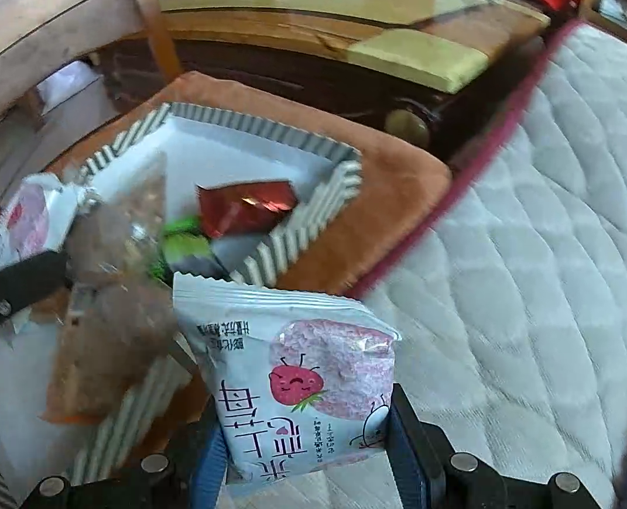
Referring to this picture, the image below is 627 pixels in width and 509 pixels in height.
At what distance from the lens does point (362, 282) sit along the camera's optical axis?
253mm

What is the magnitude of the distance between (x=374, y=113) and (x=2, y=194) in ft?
5.38

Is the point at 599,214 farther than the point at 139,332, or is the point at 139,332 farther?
the point at 599,214

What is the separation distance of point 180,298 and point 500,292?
225 millimetres

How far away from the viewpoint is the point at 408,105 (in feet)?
1.65

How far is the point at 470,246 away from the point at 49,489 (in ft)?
0.94

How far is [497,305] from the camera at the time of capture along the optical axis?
0.751 feet

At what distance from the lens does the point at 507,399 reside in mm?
188

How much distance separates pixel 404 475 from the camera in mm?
80

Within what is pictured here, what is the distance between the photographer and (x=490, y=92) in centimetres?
53.0

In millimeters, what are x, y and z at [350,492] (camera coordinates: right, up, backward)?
(22, -131, -167)

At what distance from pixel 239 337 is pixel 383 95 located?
0.53m

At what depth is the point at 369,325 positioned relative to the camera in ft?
0.31

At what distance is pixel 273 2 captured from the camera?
0.71 metres

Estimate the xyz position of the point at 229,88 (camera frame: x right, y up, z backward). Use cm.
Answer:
(-10.0, 20.8, -40.3)

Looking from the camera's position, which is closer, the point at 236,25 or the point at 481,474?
the point at 481,474

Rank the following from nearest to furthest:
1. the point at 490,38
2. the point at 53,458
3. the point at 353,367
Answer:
the point at 353,367
the point at 53,458
the point at 490,38

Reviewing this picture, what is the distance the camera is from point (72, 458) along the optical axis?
0.500 ft

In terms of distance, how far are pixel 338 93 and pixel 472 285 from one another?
453 millimetres

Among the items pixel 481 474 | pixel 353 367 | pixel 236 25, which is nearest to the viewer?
pixel 481 474

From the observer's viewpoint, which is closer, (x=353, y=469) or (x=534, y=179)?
(x=353, y=469)

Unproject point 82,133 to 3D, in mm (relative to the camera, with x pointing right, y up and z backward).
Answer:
(-1070, 609, -1383)

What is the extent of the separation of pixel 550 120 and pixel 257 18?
588 millimetres
